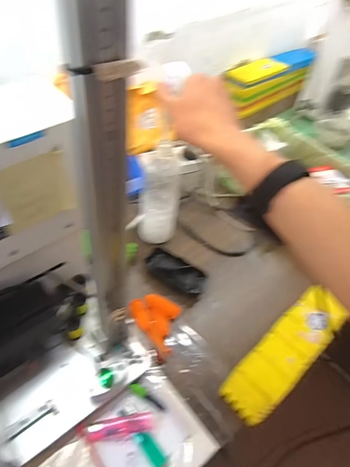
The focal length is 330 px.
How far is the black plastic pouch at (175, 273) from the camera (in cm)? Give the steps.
Opposite edges: (145, 258), (203, 292)
True size across the view: about 11.9 cm
Size in the image = sqrt((203 - 145)^2 + (292 - 258)^2) = 67 px
Depth = focal length * true size / size in the image = 330 * 11.9 / 67 = 58.6 cm
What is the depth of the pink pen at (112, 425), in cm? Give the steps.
Opposite edges: (82, 437), (153, 419)
True size across the view: about 9.4 cm
Size in the image = sqrt((153 - 82)^2 + (437 - 419)^2) = 73 px
Depth = focal length * true size / size in the image = 330 * 9.4 / 73 = 42.5 cm
